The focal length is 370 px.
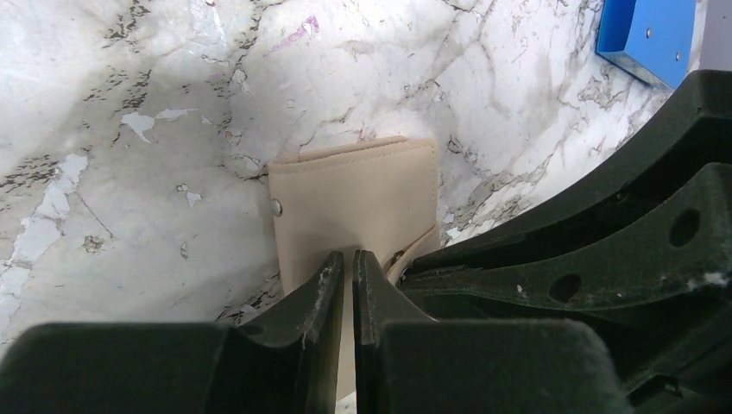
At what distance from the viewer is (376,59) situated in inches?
6.31

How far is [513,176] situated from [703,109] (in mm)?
168

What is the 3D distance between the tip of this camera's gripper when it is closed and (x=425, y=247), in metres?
0.044

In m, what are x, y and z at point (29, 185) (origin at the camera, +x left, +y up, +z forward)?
(0.091, 0.007, 0.098)

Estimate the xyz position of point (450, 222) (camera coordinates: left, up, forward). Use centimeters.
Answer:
(-4.6, -0.6, 21.5)

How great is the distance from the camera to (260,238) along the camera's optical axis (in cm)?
14.3

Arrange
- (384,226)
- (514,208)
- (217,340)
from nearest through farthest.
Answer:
(217,340) → (384,226) → (514,208)

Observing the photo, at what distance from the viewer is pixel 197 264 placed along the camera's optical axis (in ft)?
0.427

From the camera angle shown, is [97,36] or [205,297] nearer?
[97,36]

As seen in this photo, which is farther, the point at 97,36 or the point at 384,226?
the point at 384,226

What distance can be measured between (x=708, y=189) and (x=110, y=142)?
0.471 feet

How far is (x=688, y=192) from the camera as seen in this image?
2.83 inches

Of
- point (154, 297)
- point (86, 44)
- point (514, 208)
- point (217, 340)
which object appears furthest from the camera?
point (514, 208)

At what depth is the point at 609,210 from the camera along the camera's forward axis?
10.5 cm

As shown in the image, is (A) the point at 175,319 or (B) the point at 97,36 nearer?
(B) the point at 97,36

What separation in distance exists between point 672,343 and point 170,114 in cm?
14.5

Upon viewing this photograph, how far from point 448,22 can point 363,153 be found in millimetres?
90

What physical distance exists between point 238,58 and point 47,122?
0.057 meters

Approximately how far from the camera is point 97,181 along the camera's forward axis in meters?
0.107

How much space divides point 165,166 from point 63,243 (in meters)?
0.035

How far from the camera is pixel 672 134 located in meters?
0.088

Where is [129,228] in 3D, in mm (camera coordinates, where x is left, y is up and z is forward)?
(75, -5, 115)

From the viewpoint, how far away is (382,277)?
4.36 inches

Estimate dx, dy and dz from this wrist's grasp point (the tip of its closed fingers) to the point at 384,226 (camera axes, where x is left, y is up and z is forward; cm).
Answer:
(-1.4, 1.3, 1.0)

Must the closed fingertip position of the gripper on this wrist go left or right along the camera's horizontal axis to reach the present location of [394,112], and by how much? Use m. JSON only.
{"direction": "right", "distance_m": 0.019}

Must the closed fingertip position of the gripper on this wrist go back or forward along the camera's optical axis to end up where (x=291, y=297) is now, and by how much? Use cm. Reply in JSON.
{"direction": "back", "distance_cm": 5.4}

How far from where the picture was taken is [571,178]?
304 mm
